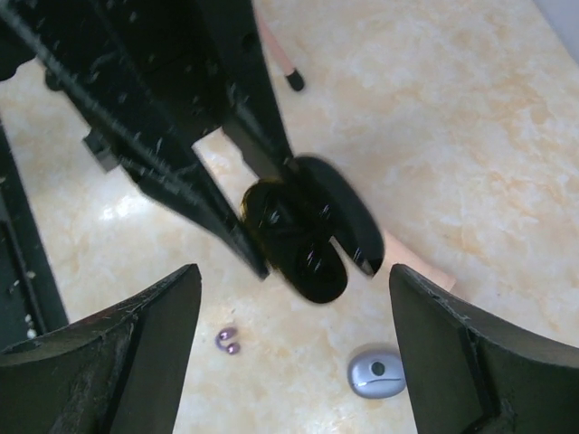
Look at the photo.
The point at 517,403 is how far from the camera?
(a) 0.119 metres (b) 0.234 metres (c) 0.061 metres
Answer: (c)
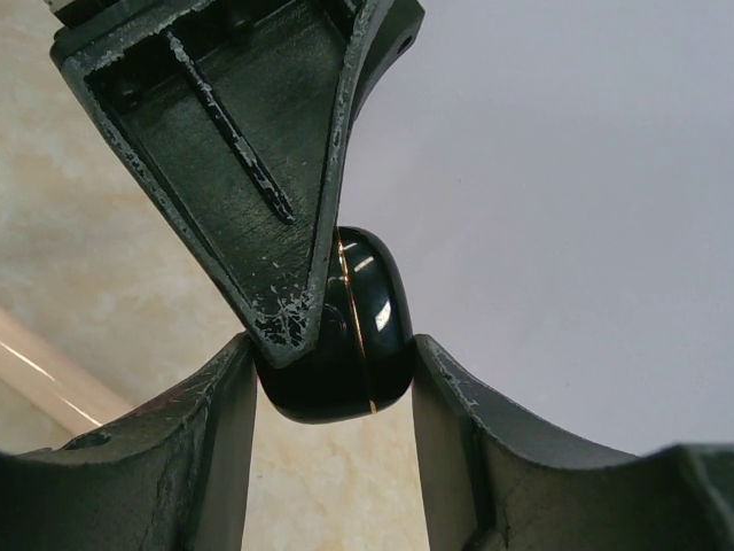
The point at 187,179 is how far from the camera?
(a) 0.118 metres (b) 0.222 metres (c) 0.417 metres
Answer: (a)
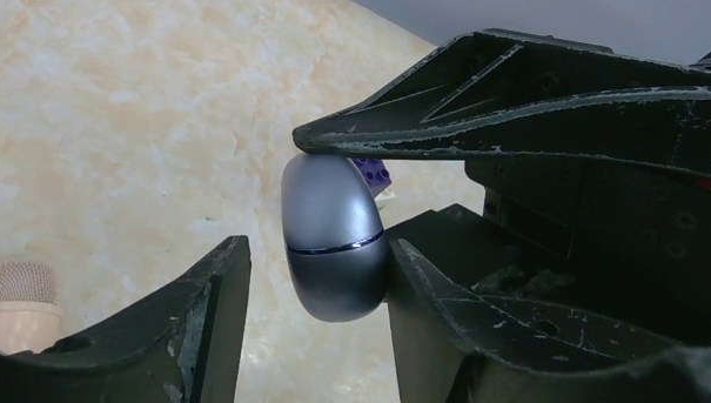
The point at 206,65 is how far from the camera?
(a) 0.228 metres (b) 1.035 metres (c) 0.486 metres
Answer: (c)
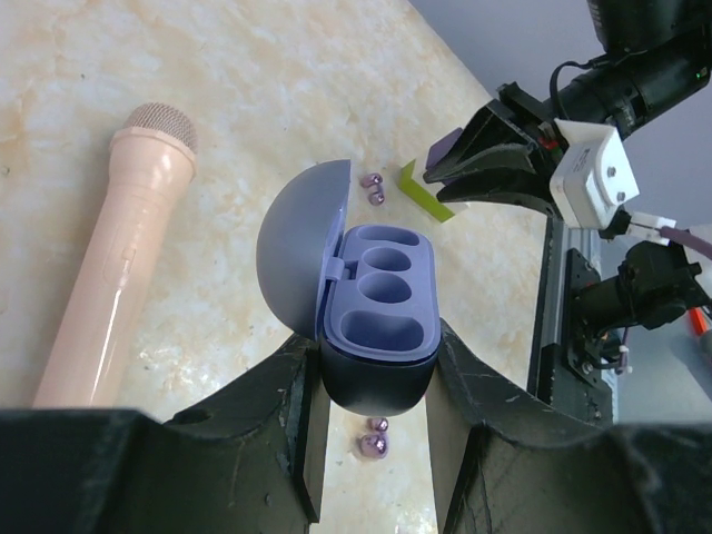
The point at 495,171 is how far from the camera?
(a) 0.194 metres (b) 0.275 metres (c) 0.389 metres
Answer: (c)
